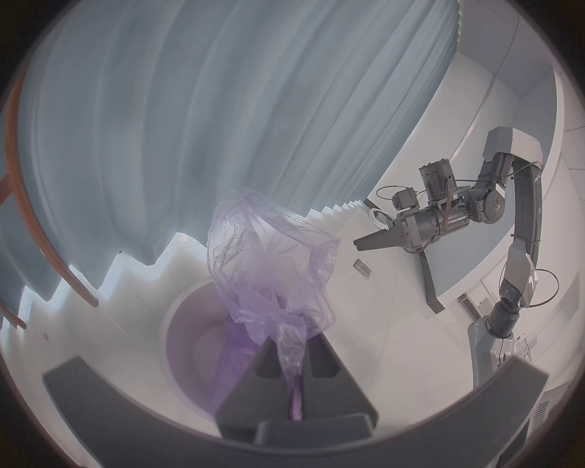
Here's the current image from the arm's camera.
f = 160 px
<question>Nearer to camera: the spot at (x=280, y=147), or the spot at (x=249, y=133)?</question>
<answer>spot at (x=249, y=133)</answer>
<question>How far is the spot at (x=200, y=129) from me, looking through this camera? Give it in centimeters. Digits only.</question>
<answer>29.0</answer>
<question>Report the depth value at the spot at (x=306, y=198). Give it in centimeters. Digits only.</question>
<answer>84.5</answer>
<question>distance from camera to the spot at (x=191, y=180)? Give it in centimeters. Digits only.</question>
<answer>37.0</answer>
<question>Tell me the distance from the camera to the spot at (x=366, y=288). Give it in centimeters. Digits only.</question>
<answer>78.5</answer>
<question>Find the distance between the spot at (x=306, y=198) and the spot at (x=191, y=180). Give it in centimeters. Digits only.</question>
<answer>59.3</answer>
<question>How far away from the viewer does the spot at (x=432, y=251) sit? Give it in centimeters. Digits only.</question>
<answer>144.4</answer>
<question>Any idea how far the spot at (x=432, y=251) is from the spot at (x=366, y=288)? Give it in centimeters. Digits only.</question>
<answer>139.0</answer>
